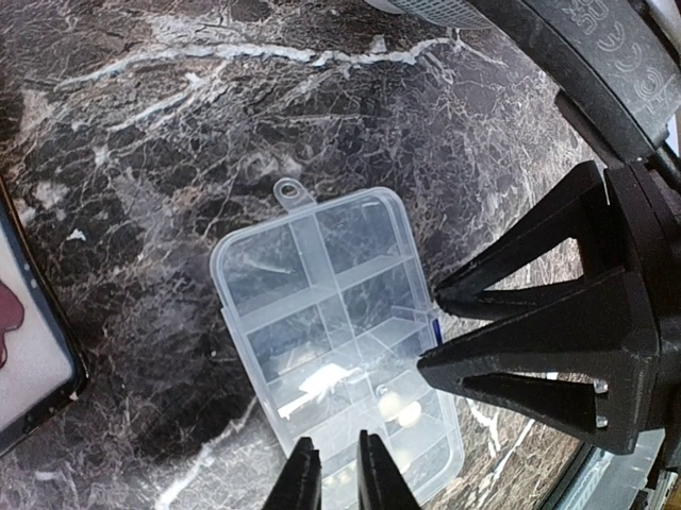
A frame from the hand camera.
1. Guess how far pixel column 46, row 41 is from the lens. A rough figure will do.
Maybe 8 centimetres.
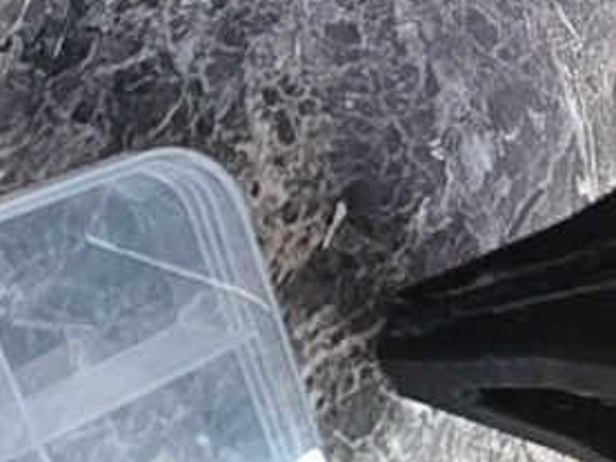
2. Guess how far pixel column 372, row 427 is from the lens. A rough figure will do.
Maybe 13 centimetres.
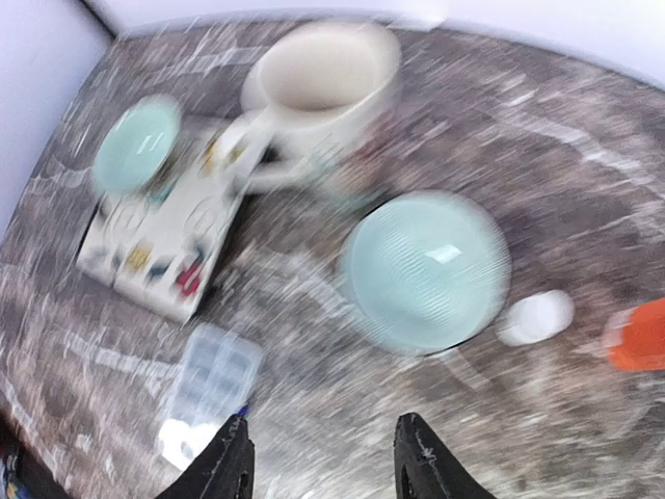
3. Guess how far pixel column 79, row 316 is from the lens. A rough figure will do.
Maybe 36 centimetres.
